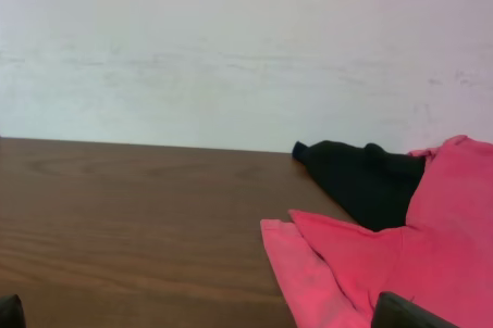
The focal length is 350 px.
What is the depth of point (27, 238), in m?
0.399
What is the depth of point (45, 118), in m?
0.633
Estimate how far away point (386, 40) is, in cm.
49.9
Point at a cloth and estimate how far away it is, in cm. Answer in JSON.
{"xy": [369, 178], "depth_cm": 49.6}
